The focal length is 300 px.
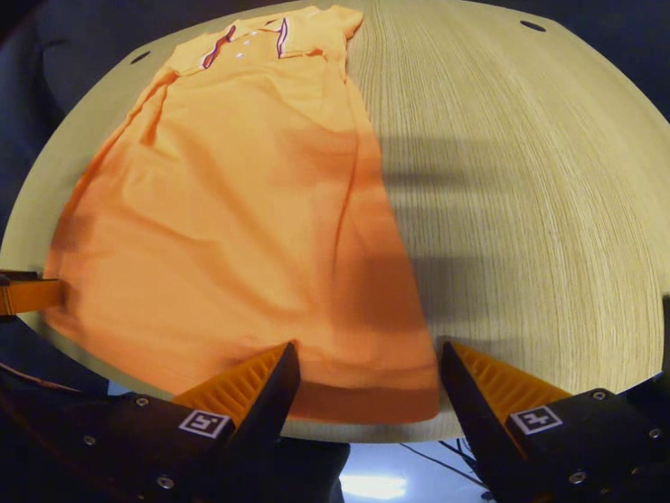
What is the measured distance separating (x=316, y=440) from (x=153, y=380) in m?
0.12

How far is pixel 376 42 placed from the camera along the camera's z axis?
26.0 cm

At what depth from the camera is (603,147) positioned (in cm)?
16.3

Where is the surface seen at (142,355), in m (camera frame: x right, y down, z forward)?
(-0.136, 0.084, 0.159)

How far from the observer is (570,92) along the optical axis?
193 mm

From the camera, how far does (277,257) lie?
6.73 inches

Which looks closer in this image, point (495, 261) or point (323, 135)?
point (495, 261)

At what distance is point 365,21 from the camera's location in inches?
11.73

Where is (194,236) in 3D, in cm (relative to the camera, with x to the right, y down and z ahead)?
(-9.6, -1.0, 18.2)

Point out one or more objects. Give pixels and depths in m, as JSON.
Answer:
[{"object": "shirt", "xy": [234, 223], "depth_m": 0.182}, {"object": "table", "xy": [551, 170], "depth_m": 0.166}]

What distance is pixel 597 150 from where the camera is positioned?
0.16 m

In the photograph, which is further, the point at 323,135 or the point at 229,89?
the point at 229,89

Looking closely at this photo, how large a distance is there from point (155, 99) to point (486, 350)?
41.3 cm

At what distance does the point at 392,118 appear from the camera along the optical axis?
204mm

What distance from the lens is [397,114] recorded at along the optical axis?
0.673 feet

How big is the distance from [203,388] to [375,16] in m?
0.53

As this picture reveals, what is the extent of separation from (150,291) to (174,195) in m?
0.08

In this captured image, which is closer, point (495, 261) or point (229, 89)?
point (495, 261)
